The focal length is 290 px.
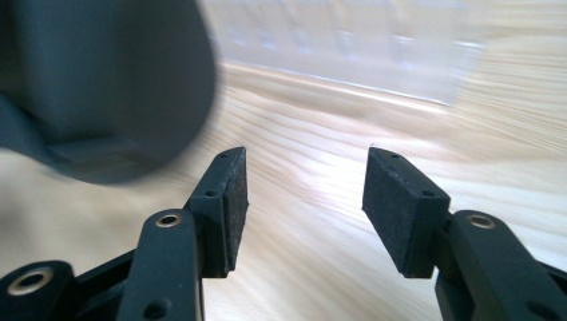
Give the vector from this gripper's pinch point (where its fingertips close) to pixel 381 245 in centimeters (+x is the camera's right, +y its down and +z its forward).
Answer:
(4.5, 4.0, 4.5)

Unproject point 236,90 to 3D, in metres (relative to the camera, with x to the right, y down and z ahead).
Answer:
(-0.047, -0.070, 0.291)

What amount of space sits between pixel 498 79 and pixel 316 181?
140mm

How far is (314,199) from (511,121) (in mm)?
127

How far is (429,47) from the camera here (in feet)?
0.553

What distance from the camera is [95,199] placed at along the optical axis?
0.265 metres

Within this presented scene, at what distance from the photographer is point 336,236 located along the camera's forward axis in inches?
6.69

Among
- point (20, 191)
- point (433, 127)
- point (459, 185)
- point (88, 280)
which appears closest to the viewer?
point (88, 280)

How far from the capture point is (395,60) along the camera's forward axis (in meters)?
0.189

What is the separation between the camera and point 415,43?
0.171m

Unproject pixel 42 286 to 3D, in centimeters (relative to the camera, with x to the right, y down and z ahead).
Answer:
(-4.6, 2.4, 5.5)

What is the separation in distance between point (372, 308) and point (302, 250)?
48 mm

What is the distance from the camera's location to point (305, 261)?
0.550 feet

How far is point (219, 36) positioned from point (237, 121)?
91 millimetres

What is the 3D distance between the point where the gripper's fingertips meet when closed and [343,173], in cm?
8.6

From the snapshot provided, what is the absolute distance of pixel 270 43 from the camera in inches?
9.92

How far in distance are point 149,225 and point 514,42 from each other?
10.34 inches

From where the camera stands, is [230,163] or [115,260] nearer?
[115,260]

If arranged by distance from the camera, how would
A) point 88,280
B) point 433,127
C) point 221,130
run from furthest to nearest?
point 221,130, point 433,127, point 88,280

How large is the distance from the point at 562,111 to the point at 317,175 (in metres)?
0.146

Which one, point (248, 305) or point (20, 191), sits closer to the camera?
point (248, 305)

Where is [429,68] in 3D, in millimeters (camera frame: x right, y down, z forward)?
(91, -56, 179)

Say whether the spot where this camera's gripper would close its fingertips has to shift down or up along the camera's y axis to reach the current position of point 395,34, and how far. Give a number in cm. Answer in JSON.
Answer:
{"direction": "up", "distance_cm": 8.2}

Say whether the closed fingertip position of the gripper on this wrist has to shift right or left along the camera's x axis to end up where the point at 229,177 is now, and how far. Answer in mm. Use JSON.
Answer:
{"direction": "left", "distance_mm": 25}

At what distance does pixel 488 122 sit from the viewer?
17.8 cm

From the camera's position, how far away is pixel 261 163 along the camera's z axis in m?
0.223
